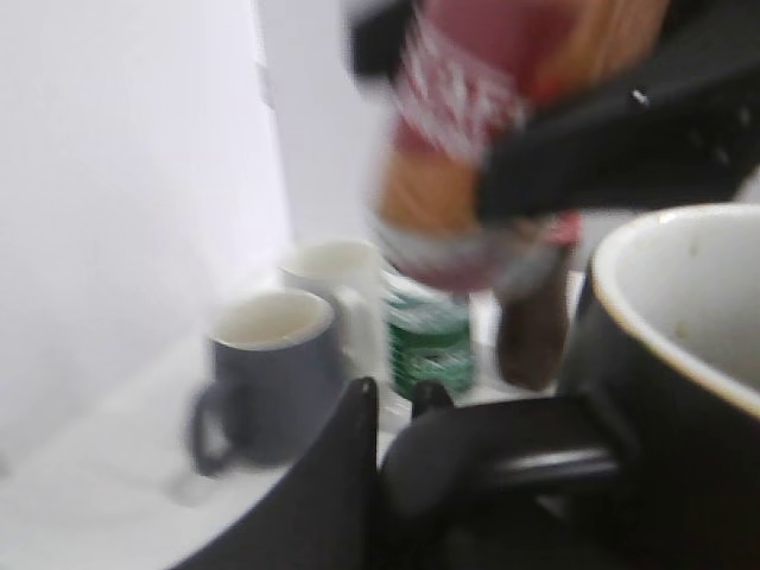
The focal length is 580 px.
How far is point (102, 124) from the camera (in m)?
0.446
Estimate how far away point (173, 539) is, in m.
0.323
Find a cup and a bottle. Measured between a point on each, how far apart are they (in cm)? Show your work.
Cup: pixel (280, 379), depth: about 34.8 cm
Bottle: pixel (429, 320), depth: about 36.1 cm
Gap in the image plane: about 9.6 cm
Depth gap = 36.1 - 34.8 = 1.3 cm
Distance = sqrt(gap in the image plane^2 + depth gap^2) = sqrt(9.6^2 + 1.3^2) = 9.7 cm
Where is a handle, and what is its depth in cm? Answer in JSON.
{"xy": [209, 404], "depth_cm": 33.2}
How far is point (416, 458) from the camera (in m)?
0.075
